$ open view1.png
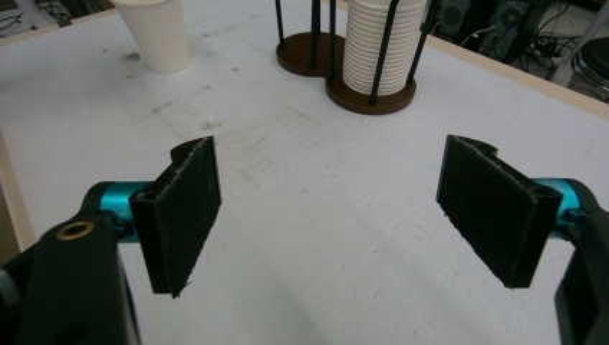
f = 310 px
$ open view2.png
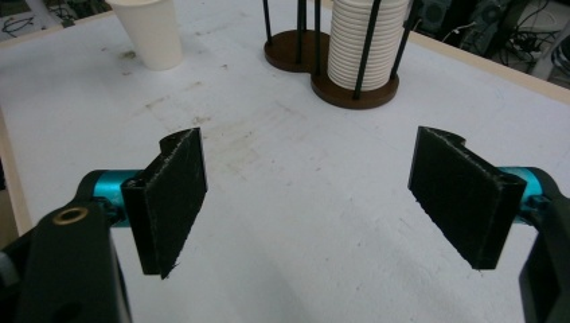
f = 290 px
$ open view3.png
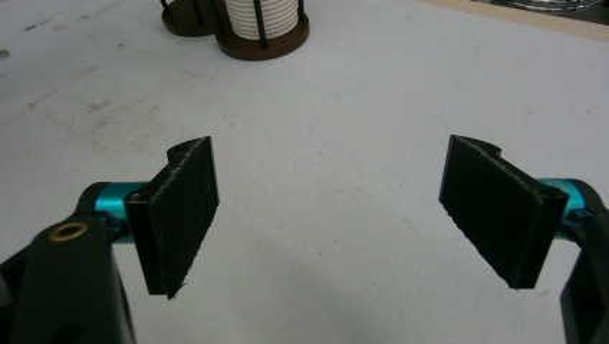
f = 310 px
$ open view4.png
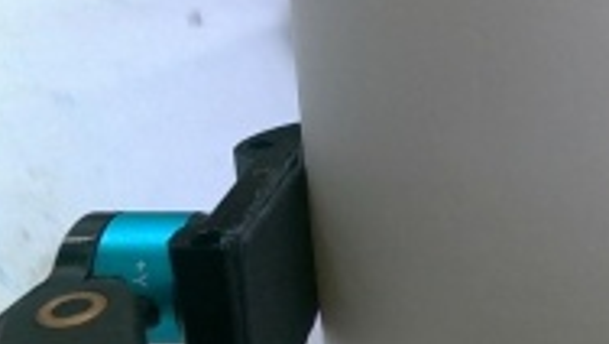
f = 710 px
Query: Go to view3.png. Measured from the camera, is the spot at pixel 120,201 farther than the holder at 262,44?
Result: No
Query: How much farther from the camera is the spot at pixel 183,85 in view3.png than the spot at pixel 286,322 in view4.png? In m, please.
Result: 0.231
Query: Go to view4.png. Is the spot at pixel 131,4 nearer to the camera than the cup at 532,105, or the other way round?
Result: cup at 532,105
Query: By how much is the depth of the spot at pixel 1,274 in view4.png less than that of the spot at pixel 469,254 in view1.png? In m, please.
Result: 0.051
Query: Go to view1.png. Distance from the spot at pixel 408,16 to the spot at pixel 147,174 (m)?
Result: 0.286
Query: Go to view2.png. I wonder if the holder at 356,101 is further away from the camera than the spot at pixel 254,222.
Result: Yes
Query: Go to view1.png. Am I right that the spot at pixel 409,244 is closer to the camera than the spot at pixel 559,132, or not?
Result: Yes
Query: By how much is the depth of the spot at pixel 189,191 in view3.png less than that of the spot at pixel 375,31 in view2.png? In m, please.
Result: 0.198
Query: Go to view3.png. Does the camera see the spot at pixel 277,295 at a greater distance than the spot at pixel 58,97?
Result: No
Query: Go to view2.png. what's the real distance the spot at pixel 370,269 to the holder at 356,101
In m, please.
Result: 0.187
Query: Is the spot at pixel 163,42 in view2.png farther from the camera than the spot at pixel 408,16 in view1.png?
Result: Yes
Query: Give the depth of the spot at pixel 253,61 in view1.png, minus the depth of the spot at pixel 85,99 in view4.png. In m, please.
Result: 0.191
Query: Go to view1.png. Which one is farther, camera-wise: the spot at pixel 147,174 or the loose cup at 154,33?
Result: loose cup at 154,33
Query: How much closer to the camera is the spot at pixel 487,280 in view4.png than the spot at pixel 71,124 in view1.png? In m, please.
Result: 0.272
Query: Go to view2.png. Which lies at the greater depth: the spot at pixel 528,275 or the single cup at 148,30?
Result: single cup at 148,30
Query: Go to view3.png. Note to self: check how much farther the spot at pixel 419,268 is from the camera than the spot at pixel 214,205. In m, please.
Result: 0.072
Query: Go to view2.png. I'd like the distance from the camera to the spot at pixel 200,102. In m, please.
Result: 0.352
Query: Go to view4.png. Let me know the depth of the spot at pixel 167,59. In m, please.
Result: 0.253
